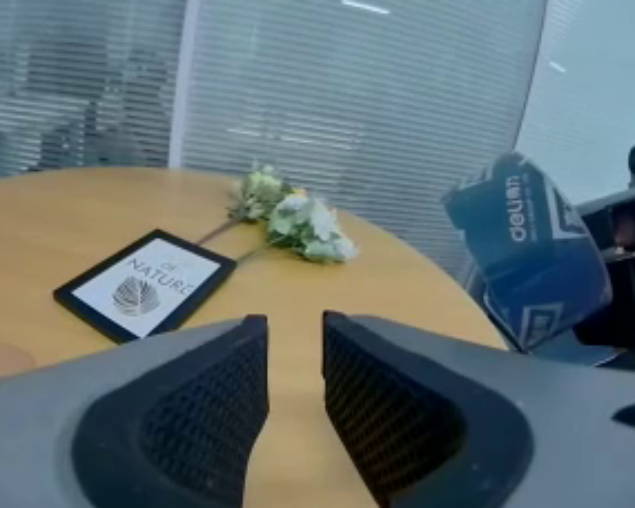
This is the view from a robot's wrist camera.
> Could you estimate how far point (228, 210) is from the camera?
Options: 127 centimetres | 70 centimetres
70 centimetres
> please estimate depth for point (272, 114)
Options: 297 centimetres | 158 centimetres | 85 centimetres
85 centimetres
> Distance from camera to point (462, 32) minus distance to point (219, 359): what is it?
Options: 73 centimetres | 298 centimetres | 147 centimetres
73 centimetres
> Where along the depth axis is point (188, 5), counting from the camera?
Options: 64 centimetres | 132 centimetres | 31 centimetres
64 centimetres
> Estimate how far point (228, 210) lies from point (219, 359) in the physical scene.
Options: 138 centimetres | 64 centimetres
64 centimetres
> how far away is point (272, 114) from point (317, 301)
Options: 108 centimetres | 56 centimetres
56 centimetres
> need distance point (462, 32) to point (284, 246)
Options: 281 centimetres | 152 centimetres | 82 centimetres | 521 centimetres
82 centimetres
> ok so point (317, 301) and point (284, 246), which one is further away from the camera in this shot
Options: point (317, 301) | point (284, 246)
point (284, 246)
